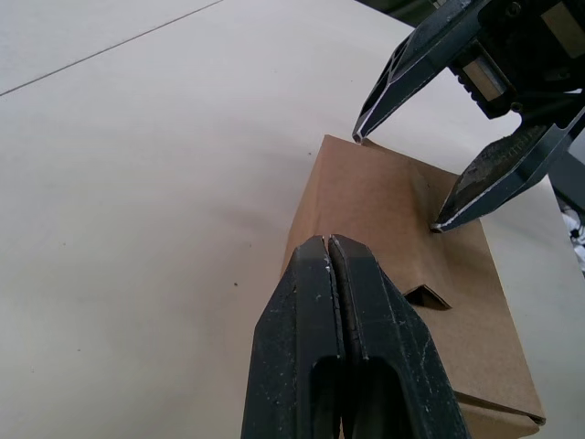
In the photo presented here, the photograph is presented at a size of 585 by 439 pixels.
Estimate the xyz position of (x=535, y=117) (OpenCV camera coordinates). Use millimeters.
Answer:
(91, -37, 134)

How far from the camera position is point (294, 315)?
0.213ft

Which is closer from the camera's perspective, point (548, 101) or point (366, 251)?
point (366, 251)

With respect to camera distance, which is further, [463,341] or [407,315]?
[463,341]

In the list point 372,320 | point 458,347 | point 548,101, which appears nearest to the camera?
point 372,320

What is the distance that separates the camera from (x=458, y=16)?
0.393 feet

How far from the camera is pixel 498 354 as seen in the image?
0.319 feet

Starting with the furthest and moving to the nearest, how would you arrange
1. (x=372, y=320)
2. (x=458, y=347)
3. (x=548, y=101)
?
(x=548, y=101)
(x=458, y=347)
(x=372, y=320)

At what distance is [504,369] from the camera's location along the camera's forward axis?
3.73 inches

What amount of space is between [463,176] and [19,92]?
0.814ft

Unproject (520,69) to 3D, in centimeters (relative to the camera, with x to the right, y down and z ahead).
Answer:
(8.6, -5.6, 13.6)

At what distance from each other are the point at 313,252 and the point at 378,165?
67mm

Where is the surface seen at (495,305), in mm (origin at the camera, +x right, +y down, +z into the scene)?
(62, 27, 109)

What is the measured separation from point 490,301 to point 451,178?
5.5cm

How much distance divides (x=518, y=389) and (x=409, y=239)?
0.05m

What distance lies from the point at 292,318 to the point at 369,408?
19 millimetres

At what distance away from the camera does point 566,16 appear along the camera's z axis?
0.395 feet

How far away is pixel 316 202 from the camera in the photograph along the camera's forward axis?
11.7cm

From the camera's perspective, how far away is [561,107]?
129mm

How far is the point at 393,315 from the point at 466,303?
55mm

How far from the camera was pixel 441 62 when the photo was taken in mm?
120

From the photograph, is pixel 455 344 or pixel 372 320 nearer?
pixel 372 320

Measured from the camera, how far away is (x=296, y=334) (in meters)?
0.06
